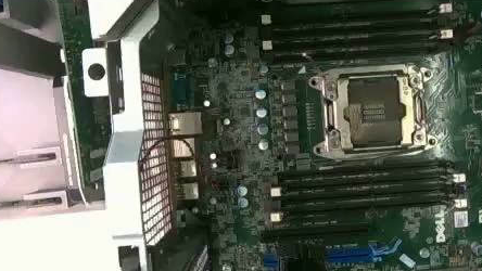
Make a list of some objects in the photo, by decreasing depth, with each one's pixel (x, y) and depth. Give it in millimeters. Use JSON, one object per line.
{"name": "black RAM slot", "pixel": [384, 177], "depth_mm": 354}
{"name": "black RAM slot", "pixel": [404, 166], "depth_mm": 354}
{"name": "black RAM slot", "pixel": [434, 197], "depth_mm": 353}
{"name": "black RAM slot", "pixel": [300, 233], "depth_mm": 352}
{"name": "black RAM slot", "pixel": [308, 193], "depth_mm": 352}
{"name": "silver CPU socket", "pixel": [368, 111], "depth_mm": 352}
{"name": "blue PCIe slot", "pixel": [354, 255], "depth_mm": 351}
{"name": "black RAM slot", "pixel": [391, 43], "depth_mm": 351}
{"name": "black RAM slot", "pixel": [430, 48], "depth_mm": 351}

